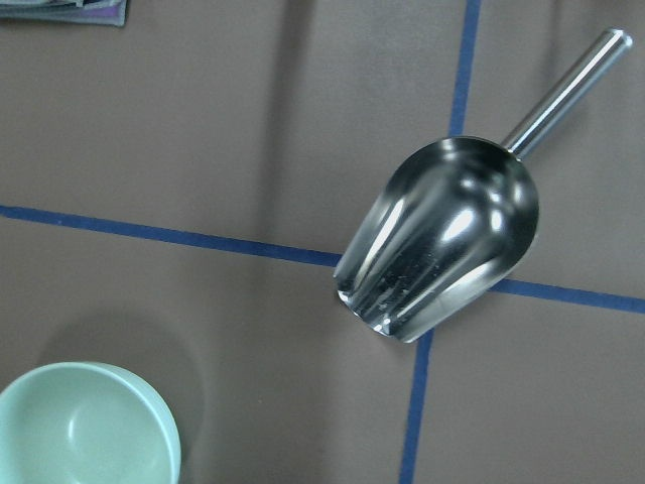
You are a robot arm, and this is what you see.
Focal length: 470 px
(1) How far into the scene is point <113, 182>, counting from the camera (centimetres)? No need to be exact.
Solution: 36 cm
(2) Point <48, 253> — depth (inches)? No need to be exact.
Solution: 14 in
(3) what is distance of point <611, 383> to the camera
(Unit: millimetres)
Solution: 322 mm
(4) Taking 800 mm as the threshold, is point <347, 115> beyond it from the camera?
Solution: no
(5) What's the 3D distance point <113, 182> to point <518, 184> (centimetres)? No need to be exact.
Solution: 29 cm
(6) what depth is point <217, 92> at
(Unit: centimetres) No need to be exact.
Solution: 35 cm
